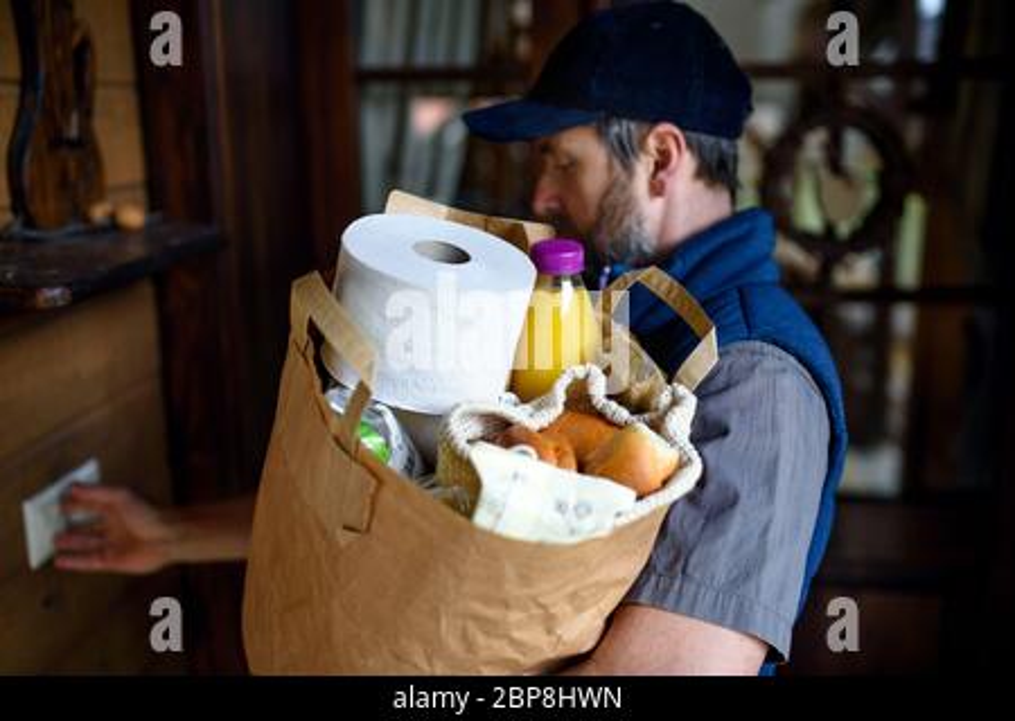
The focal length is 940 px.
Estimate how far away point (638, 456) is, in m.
0.692
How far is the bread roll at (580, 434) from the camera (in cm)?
74.1
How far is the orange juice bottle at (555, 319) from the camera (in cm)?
83.3
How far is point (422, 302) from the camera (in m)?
0.736
